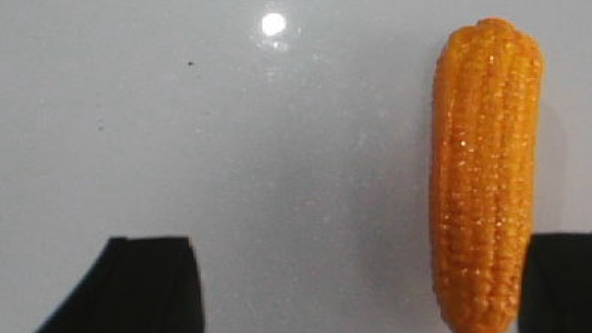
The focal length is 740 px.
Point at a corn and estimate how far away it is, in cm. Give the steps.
Location: (489, 65)
Endpoints: (430, 182), (532, 189)
Size in the image = √((532 − 430)² + (189 − 182)²) = 102 px
Physical size ≈ 4.0 cm
Distance from the camera = focal length × physical size / size in the image = 740 × 4.0 / 102 = 29.0 cm
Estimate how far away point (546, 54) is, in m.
0.36
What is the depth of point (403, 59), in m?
0.36
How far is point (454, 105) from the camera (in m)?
0.31
